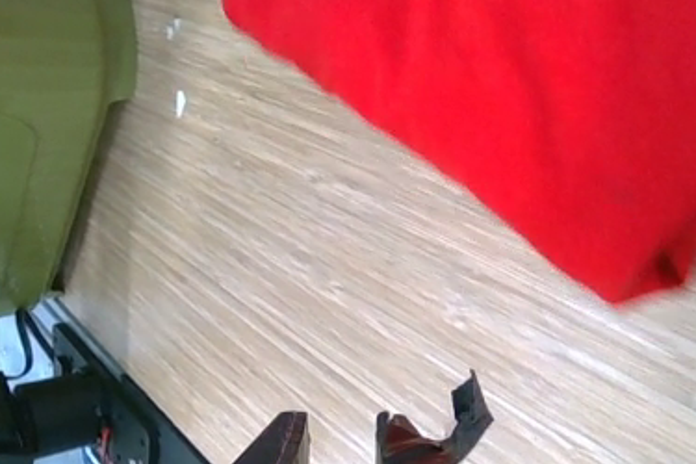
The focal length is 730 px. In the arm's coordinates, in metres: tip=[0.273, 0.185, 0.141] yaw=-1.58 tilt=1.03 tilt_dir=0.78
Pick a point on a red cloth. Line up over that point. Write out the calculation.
Red cloth: at (613, 60)
Going straight down, the gripper lands at: (656, 337)
Gap right in the picture ≈ -0.009 m
Gap up in the picture ≈ 0.082 m
Picture right, in the arm's axes = (cos(yaw), sin(yaw)) = (cos(-1.58), sin(-1.58)) = (-0.009, -1.000)
Picture up, in the arm's axes = (-sin(yaw), cos(yaw)) = (1.000, -0.009)
Move = gap right · picture right + gap up · picture up = -0.009 · (-0.009, -1.000) + 0.082 · (1.000, -0.009) = (0.082, 0.008) m
New position = tip + move = (0.273, 0.185) + (0.082, 0.008) = (0.355, 0.193) m
Distance to move = √(0.082² + 0.008²) = 0.082 m
Lined up before the move (within 0.02 m)? 0.082 ≥ 0.02, so no
